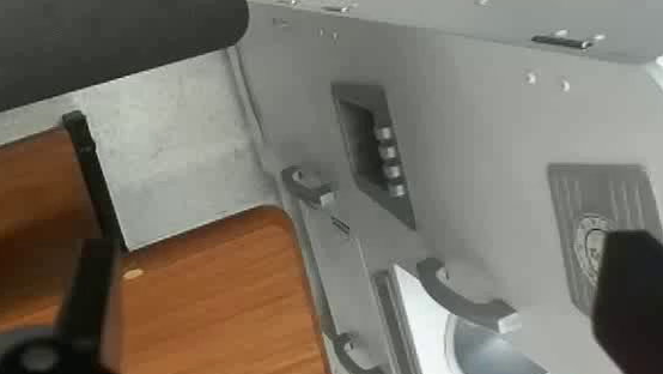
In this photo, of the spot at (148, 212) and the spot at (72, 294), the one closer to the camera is the spot at (72, 294).
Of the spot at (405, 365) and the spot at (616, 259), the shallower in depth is the spot at (616, 259).
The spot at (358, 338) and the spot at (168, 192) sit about 14.2 inches from each other.
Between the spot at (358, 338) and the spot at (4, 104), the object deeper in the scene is the spot at (358, 338).
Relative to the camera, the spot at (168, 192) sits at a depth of 49.9 inches.
